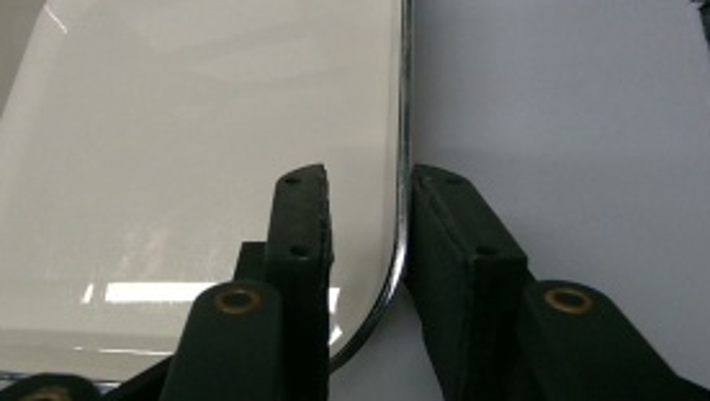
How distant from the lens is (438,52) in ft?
0.44

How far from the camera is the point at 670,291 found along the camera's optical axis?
0.10 m

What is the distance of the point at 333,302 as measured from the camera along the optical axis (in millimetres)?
102

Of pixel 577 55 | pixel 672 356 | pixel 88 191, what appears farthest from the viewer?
pixel 88 191

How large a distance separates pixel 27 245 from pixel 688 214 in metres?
0.16

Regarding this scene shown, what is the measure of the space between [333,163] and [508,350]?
0.07m

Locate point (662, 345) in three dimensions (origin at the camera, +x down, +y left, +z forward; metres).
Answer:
(0.024, -0.052, 0.098)

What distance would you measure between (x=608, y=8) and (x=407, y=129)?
0.220 ft

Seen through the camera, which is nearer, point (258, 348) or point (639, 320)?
point (258, 348)

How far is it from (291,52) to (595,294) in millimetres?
104

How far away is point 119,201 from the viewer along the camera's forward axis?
14.9 cm

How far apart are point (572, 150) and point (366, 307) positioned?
52 millimetres

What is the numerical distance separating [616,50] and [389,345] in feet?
0.26

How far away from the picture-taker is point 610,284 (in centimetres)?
10.4

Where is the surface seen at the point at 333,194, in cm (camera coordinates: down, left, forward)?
(-0.2, 0.5, 12.7)

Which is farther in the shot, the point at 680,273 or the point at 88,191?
the point at 88,191

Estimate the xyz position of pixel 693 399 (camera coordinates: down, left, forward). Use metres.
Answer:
(0.019, -0.032, 0.055)

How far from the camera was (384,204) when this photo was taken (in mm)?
121

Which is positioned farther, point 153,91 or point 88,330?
point 153,91

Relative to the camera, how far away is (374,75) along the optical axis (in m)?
0.14

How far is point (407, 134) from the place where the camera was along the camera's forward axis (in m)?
0.09

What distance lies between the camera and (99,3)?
0.18m

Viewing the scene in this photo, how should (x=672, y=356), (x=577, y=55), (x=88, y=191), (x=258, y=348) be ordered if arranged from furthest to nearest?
1. (x=88, y=191)
2. (x=577, y=55)
3. (x=672, y=356)
4. (x=258, y=348)
